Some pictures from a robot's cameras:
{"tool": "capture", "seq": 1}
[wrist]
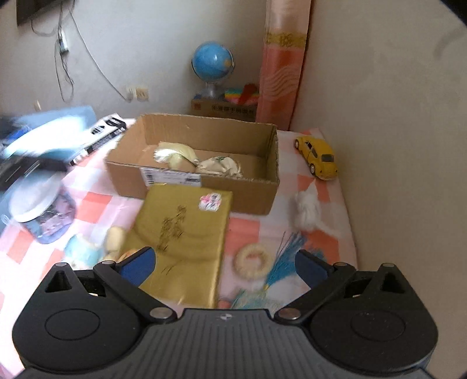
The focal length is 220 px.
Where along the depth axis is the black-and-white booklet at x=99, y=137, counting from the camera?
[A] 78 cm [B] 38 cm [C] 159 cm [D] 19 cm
B
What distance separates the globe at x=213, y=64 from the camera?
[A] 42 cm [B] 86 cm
B
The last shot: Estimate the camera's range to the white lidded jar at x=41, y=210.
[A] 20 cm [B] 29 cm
A
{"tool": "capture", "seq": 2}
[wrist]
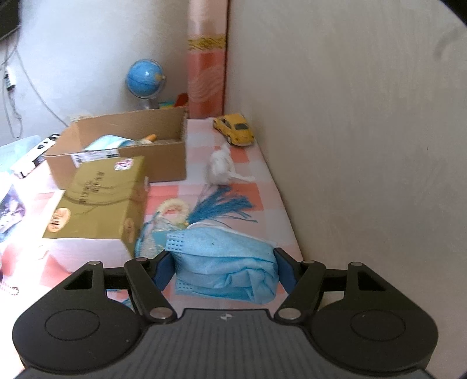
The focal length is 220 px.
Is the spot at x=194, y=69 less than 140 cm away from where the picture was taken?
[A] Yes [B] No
A
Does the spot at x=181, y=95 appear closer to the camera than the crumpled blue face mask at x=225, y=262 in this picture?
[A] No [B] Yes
A
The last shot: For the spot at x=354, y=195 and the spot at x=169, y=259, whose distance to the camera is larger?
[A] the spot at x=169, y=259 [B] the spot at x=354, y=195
B
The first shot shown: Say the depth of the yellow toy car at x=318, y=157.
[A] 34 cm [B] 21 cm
A
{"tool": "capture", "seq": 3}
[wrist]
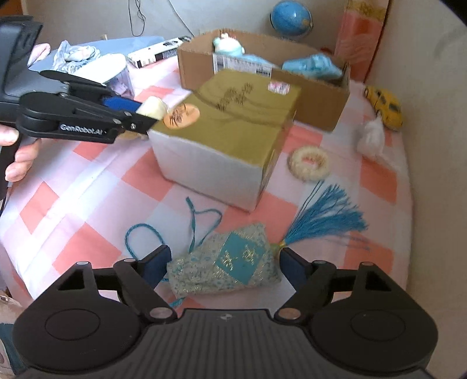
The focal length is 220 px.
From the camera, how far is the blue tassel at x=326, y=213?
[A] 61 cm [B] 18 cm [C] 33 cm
B
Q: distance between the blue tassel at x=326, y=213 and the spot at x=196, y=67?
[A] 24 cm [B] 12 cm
A
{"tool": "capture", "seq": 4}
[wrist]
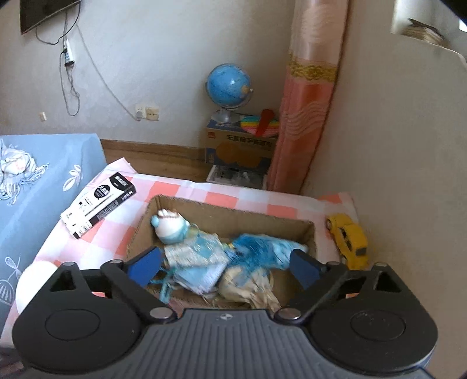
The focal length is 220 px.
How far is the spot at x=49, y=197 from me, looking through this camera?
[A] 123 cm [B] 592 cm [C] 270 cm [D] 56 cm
D
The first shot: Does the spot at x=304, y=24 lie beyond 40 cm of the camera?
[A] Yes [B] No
A
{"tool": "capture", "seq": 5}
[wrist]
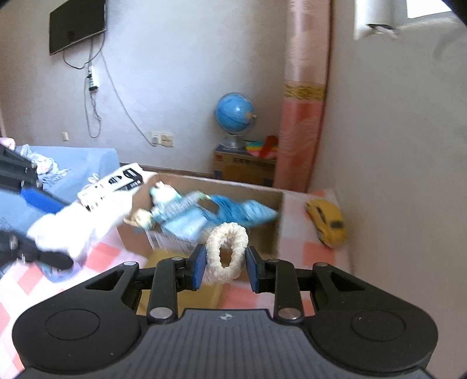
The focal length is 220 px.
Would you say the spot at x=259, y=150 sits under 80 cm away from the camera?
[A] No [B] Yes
A
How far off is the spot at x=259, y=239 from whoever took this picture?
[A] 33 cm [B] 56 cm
A
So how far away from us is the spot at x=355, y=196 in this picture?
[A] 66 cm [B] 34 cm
B
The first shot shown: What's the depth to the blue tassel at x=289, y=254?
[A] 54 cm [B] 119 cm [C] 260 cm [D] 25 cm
D
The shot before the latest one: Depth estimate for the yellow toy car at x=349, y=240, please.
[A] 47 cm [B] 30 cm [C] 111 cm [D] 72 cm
B
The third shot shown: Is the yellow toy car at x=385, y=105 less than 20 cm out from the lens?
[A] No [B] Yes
A
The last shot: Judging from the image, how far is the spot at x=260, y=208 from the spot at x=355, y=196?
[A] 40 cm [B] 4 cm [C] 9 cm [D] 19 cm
D
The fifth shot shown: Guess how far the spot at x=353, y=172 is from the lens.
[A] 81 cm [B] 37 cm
B
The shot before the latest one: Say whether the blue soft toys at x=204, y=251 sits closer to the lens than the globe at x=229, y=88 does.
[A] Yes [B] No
A
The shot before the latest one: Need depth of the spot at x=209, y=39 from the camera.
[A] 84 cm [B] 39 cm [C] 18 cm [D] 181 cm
A
